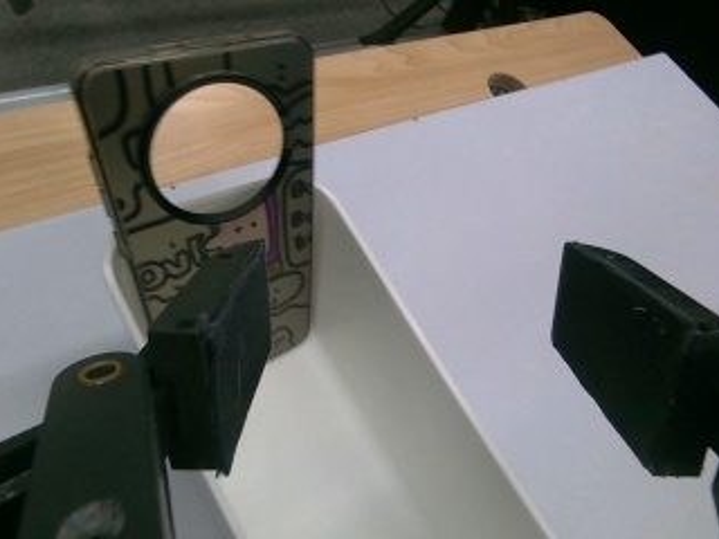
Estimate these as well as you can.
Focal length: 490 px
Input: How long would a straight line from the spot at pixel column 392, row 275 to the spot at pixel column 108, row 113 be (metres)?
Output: about 0.21 m
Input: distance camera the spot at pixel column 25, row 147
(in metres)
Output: about 0.31 m
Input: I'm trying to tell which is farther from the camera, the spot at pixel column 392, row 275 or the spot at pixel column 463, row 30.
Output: the spot at pixel column 463, row 30
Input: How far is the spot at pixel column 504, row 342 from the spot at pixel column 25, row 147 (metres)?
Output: about 0.34 m
